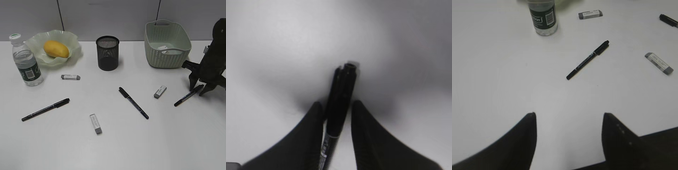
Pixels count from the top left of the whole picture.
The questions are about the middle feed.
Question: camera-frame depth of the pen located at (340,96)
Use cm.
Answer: About 10 centimeters.

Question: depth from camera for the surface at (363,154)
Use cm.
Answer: About 8 centimeters from the camera.

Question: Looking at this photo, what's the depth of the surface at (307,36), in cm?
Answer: 10 centimeters or so.

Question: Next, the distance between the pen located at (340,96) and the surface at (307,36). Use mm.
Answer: Approximately 40 millimeters.

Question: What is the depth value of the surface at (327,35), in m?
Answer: Roughly 0.10 meters from the viewpoint.

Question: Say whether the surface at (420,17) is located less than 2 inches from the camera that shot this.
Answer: no

